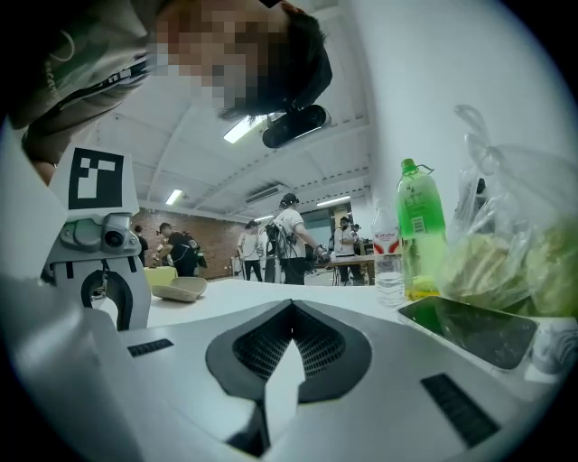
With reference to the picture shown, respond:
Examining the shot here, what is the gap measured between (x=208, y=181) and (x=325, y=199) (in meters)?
3.81

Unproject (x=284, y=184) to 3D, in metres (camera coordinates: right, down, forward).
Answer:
(-0.215, -1.529, 4.038)

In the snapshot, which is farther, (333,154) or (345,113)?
(333,154)

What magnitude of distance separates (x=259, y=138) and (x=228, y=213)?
3423 mm

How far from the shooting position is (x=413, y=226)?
0.20 m

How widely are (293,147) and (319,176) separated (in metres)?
1.57

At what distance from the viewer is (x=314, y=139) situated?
7.182 ft

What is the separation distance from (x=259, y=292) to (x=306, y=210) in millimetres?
4706

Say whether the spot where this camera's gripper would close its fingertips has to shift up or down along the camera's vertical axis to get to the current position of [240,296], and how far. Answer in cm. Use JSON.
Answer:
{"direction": "down", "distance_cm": 14.9}

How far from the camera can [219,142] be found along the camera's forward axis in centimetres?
203.8

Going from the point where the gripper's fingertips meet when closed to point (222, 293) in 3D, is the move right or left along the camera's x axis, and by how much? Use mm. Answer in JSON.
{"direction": "left", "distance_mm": 242}

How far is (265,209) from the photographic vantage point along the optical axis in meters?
4.94

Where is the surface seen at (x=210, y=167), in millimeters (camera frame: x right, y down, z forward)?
(-1866, -1544, 2691)

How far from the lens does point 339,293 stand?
1.175 feet

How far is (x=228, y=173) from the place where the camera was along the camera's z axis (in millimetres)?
3072

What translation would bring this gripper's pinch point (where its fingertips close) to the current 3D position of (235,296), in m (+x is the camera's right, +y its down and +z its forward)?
(-0.178, 0.151, 0.299)

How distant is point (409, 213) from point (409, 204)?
16mm

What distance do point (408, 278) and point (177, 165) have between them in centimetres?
378.7

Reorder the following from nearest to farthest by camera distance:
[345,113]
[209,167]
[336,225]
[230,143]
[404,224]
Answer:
[404,224] < [345,113] < [230,143] < [209,167] < [336,225]

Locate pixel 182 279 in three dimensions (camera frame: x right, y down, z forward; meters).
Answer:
(-0.405, 0.167, 0.414)

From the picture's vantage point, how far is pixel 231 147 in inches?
88.68

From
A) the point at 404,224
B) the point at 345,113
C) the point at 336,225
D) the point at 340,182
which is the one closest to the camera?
the point at 404,224

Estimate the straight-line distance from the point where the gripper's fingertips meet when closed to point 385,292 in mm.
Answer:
251

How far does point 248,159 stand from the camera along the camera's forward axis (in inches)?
106.39

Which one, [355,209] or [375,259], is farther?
[355,209]

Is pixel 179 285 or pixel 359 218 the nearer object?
pixel 179 285

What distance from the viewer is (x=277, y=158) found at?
2.58m
